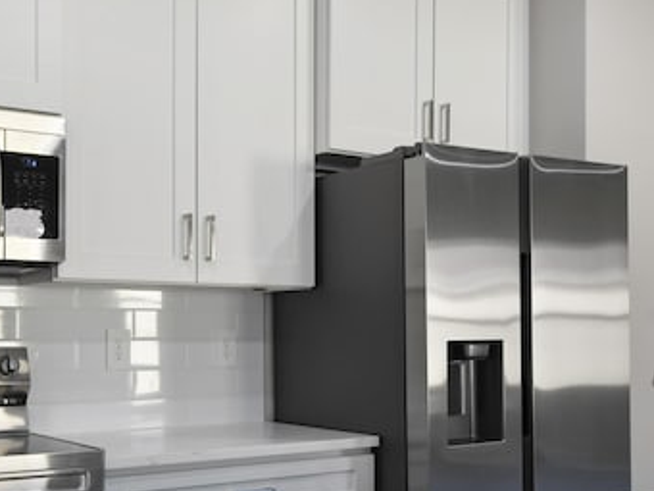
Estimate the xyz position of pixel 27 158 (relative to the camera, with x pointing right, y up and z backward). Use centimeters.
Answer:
(-76, 22, -266)

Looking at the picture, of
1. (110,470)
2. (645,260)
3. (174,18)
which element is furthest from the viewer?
(645,260)

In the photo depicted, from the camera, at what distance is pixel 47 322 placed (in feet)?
9.84

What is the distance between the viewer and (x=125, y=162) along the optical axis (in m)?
2.90

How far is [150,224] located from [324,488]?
0.88m

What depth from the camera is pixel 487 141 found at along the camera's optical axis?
11.9ft

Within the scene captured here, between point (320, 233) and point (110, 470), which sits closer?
point (110, 470)

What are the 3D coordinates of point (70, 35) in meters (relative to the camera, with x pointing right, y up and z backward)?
(-0.69, 0.56, -2.81)

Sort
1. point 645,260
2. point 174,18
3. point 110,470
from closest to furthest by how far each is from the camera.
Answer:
1. point 110,470
2. point 174,18
3. point 645,260

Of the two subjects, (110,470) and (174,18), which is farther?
(174,18)

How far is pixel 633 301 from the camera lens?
371 cm

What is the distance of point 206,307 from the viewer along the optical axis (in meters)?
3.34

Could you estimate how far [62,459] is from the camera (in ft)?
7.79

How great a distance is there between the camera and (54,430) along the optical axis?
9.74 ft

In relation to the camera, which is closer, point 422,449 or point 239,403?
point 422,449

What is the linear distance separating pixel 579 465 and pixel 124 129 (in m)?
1.68

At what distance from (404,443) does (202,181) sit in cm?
95

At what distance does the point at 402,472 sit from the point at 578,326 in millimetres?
731

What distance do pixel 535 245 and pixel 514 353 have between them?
0.32 meters

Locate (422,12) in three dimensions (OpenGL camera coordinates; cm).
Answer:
(31, 75, -348)

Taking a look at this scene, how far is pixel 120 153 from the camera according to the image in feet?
9.49

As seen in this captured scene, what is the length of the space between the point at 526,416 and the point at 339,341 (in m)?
0.59

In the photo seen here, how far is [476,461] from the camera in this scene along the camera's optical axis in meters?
2.94
